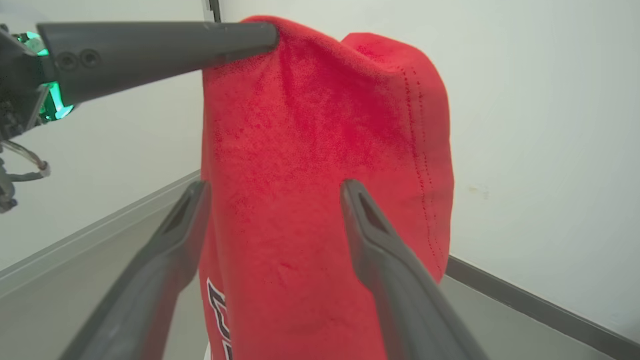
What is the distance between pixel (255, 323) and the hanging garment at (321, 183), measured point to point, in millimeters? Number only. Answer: 71
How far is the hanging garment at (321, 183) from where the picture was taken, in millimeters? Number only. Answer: 152
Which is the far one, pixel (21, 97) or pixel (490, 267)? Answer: pixel (490, 267)
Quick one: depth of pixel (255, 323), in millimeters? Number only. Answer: 148
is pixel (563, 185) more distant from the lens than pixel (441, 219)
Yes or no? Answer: yes
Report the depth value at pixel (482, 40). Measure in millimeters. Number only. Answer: 492
